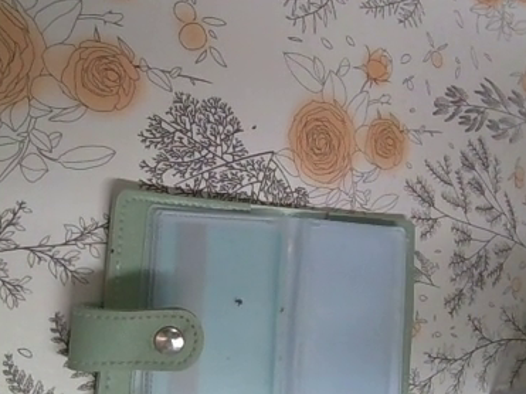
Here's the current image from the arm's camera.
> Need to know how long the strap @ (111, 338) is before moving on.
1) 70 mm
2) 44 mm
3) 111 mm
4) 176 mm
2
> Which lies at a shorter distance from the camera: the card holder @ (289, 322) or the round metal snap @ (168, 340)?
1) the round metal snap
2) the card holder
1
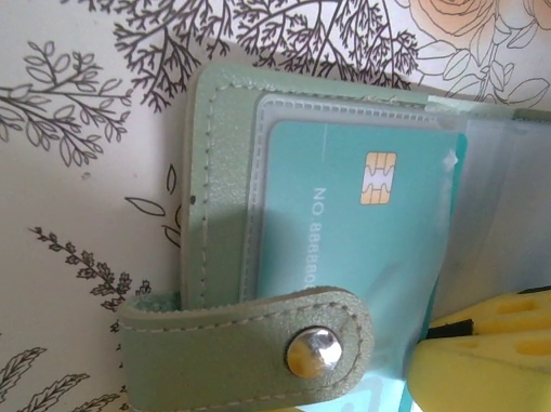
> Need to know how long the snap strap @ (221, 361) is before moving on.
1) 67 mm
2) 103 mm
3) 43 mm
3
